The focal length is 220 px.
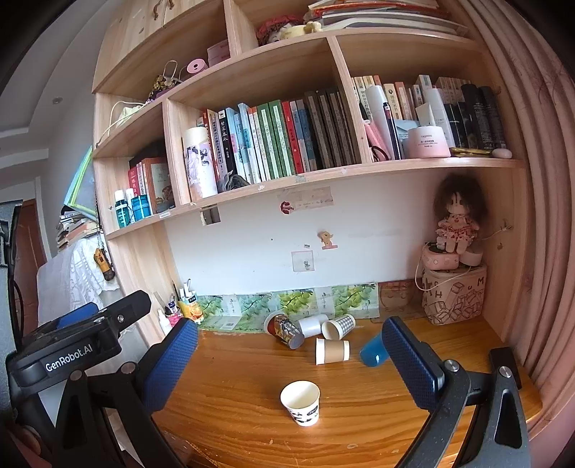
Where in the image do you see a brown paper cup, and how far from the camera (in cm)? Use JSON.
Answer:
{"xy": [332, 351], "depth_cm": 50.2}

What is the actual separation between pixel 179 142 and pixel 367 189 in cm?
53.0

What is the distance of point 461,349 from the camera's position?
409mm

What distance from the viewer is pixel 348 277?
2.329 ft

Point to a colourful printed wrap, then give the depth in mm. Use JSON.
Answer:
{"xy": [284, 329], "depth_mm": 616}

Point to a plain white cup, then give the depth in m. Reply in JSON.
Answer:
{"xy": [312, 326], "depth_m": 0.635}

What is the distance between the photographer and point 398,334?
93 millimetres

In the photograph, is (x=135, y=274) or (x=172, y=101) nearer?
(x=172, y=101)

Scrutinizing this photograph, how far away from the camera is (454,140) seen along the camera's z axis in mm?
334

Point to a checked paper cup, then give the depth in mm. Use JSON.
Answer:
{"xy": [338, 328], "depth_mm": 576}

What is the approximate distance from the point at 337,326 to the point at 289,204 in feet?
1.292

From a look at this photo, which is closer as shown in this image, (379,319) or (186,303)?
(379,319)

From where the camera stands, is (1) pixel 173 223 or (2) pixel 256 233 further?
(1) pixel 173 223

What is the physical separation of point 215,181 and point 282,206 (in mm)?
271

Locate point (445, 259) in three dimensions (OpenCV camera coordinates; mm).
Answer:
(430, 15, 510)

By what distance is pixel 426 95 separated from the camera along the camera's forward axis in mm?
328

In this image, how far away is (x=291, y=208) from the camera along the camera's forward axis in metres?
0.689

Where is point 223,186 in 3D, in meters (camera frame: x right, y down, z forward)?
(-0.152, -0.152, 0.466)

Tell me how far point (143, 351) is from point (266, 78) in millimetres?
1021

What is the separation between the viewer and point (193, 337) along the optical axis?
107 millimetres

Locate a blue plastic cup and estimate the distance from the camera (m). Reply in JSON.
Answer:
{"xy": [374, 351], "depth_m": 0.463}

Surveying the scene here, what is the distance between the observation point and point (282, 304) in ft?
2.614
